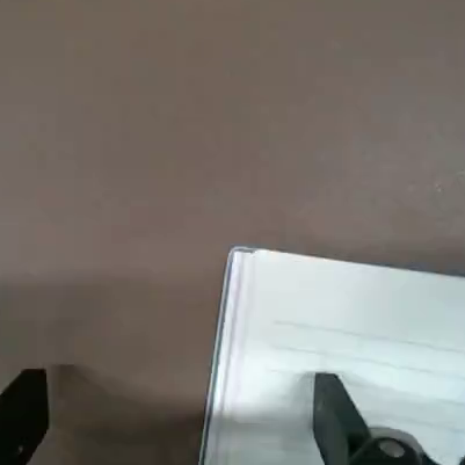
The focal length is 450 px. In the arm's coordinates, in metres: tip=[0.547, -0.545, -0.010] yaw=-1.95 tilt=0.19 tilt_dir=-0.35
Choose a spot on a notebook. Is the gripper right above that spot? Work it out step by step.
Notebook: pixel (460, 363)
Where the gripper would land: (182, 377)
Offset right in the image ≈ 0.089 m
Offset up in the image ≈ 0.009 m
Image right, in the arm's axes = (cos(yaw), sin(yaw)) = (cos(-1.95), sin(-1.95)) = (-0.370, -0.929)
Image up, in the arm's axes = (-sin(yaw), cos(yaw)) = (0.929, -0.370)
Move = offset right · image right + offset up · image up = 0.089 · (-0.370, -0.929) + 0.009 · (0.929, -0.370) = (-0.025, -0.086) m
Goal = tip + move = (0.547, -0.545) + (-0.025, -0.086) = (0.522, -0.631) m
Distance to move = √((-0.025)² + (-0.086)²) = 0.090 m
Lined up (within 0.02 m)? 0.090 ≥ 0.02, so no
